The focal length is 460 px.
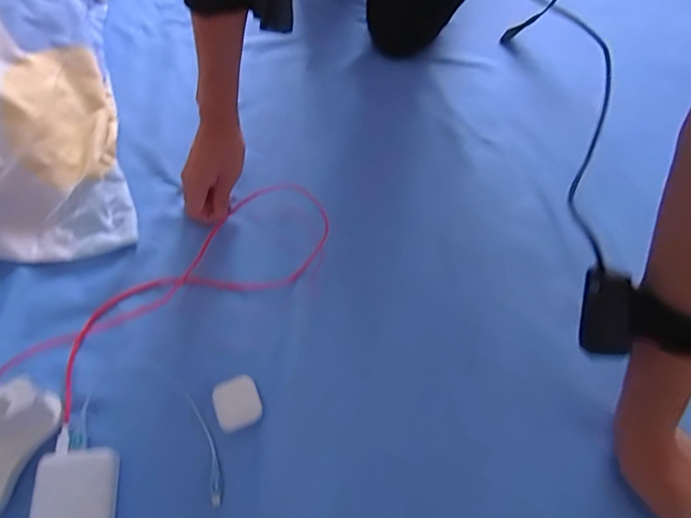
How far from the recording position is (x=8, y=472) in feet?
1.269

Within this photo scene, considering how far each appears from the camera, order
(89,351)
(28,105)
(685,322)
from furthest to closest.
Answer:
(28,105) > (89,351) > (685,322)

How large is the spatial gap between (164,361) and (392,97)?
48.7 centimetres

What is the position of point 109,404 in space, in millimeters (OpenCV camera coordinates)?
(-235, 145, 436)

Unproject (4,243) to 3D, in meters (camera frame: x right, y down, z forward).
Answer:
(-0.395, -0.018, 0.498)

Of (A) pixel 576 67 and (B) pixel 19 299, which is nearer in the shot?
(B) pixel 19 299

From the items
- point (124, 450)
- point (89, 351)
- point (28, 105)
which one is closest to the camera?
point (124, 450)

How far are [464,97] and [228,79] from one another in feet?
1.207

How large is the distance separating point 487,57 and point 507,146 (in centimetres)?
17.9

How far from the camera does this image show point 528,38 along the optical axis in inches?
28.18

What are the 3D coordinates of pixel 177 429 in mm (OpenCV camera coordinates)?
(-165, 166, 434)

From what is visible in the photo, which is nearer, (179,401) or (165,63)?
(179,401)

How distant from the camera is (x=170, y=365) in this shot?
0.459 metres

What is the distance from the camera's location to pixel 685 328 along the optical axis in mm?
362

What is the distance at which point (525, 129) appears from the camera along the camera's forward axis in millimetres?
676

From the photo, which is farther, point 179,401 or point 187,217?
point 187,217

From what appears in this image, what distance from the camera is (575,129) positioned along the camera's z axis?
2.171ft

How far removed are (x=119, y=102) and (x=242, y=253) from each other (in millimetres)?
311

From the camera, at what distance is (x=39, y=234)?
0.519 meters

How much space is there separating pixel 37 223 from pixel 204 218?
0.648 ft

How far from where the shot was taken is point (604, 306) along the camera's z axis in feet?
1.284

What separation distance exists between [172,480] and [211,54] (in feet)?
1.412

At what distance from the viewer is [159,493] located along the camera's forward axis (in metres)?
0.412
